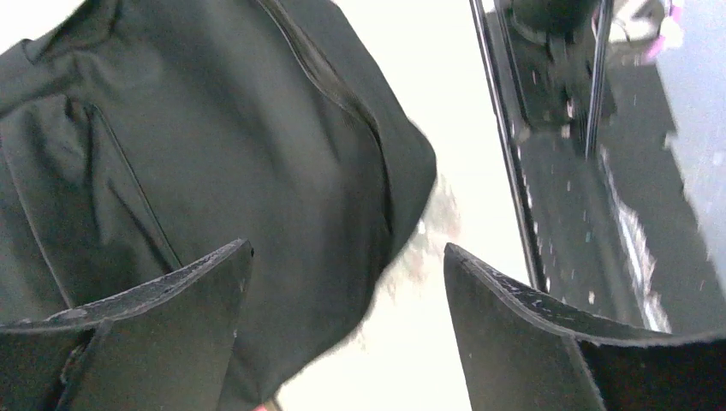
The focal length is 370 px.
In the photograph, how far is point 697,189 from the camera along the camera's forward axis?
0.875 feet

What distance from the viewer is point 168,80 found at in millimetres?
285

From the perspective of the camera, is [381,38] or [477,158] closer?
[477,158]

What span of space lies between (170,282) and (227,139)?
0.669 ft

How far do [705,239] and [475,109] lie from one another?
0.185 m

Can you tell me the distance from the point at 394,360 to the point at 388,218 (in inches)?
3.78

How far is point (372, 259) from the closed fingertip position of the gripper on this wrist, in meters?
0.110

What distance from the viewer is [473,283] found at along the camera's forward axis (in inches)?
4.34

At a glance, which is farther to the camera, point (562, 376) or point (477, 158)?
point (477, 158)

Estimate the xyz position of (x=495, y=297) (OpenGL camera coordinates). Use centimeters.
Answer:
(3.3, -2.2, -9.2)

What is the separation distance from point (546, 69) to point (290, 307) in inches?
10.59

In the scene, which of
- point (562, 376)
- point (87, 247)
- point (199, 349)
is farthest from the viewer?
point (87, 247)

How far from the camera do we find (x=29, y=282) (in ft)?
0.686

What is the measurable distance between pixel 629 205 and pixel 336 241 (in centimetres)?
21.4

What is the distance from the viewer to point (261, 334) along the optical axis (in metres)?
0.241

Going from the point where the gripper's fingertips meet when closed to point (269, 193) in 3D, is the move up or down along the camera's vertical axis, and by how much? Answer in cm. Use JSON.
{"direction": "up", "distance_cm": 2.8}

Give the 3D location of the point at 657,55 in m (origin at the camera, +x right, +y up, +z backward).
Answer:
(0.241, 0.124, -0.298)

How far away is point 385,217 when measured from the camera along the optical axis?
26.1 centimetres

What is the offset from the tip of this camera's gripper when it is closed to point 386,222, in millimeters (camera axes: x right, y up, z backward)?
(23, 7, -111)

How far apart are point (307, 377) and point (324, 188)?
13.0cm

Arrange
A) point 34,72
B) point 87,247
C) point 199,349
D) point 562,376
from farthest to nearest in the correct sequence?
1. point 34,72
2. point 87,247
3. point 199,349
4. point 562,376

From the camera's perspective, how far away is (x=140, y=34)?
28.6 centimetres

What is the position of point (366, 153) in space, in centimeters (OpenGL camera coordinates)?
(0.4, 3.9, -26.7)

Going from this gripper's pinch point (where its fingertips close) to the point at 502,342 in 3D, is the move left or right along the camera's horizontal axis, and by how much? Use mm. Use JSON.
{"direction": "right", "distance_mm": 39}

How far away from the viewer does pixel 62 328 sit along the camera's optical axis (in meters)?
0.061

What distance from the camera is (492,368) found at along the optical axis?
0.094 m
